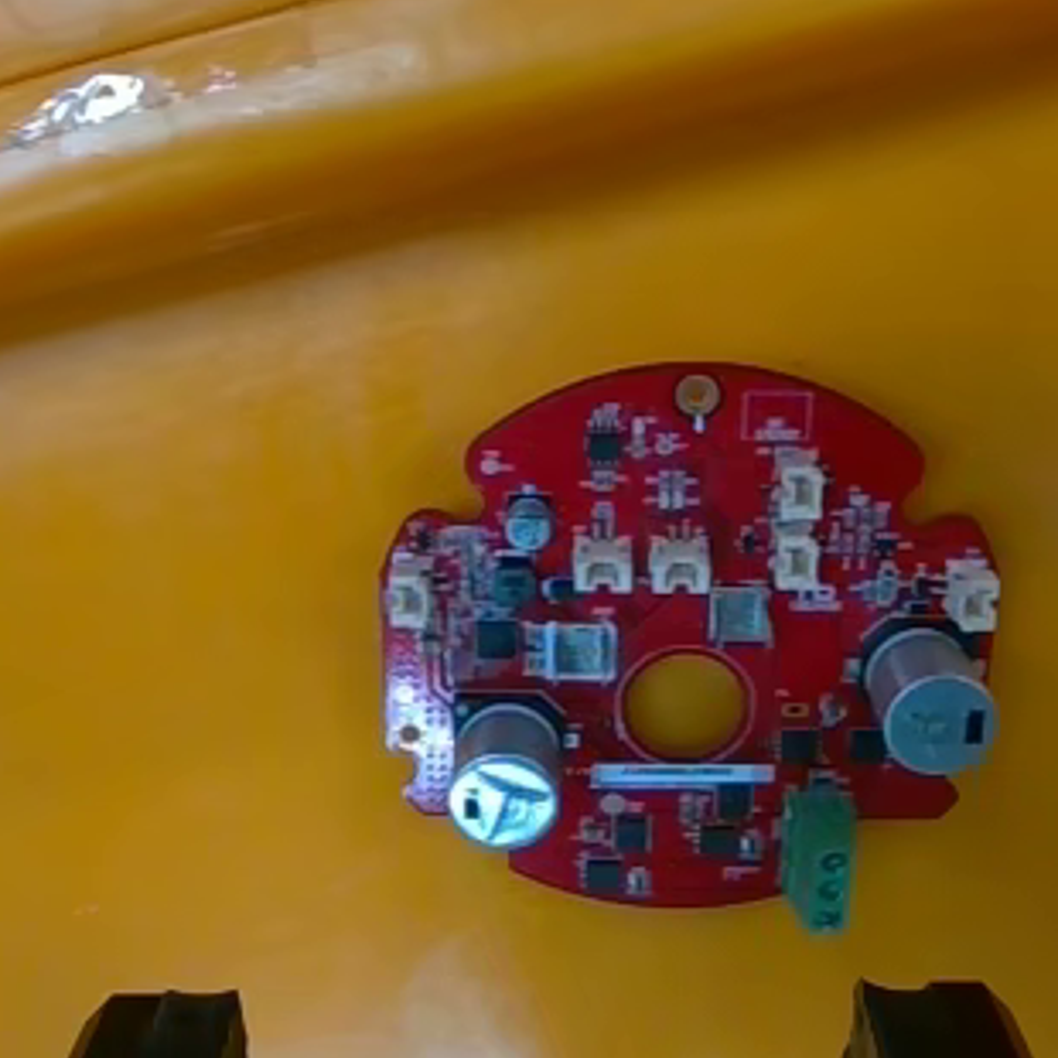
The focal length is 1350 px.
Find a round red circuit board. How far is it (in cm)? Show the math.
Position in the image: (687, 643)
Edges: (381, 596), (987, 674)
Size in the image = √((987 - 381)² + (674 - 596)²) = 611 px
True size ≈ 8.6 cm
Depth = focal length · true size / size in the image = 1350 · 8.6 / 611 = 19.0 cm
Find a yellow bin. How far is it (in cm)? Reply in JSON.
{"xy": [80, 670], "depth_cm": 21.0}
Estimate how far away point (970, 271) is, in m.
0.199
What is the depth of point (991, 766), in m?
0.211
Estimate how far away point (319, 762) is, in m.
0.212
